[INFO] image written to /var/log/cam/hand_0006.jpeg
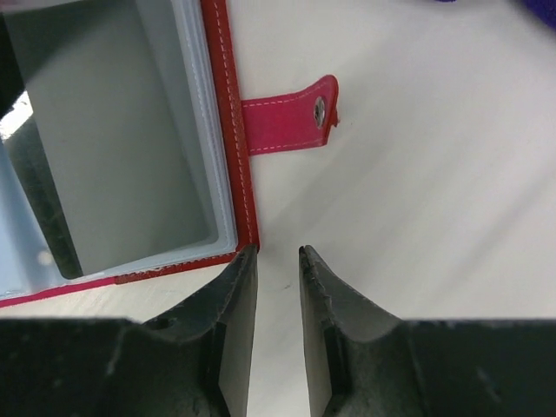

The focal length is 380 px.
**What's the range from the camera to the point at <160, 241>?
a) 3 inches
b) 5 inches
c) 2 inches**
b

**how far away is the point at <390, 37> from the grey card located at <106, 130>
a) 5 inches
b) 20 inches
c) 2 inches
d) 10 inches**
a

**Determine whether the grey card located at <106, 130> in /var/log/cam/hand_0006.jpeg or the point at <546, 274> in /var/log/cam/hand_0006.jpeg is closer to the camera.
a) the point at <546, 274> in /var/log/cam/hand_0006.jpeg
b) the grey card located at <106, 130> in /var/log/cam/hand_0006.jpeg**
b

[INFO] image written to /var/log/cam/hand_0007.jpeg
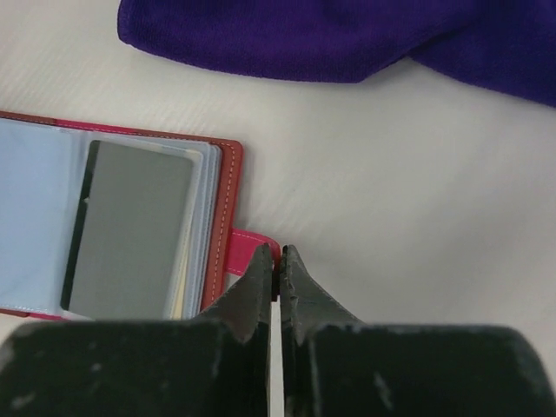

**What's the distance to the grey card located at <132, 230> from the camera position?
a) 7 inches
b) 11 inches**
a

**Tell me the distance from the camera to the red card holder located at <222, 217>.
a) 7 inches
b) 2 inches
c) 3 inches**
a

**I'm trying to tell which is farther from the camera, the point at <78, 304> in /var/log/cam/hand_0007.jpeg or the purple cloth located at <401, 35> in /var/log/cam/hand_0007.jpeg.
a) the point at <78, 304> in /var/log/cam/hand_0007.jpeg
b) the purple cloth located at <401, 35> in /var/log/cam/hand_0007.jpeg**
a

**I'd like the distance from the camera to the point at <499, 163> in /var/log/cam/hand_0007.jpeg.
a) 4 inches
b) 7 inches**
b

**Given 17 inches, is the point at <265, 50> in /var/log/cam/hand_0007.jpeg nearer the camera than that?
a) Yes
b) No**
a

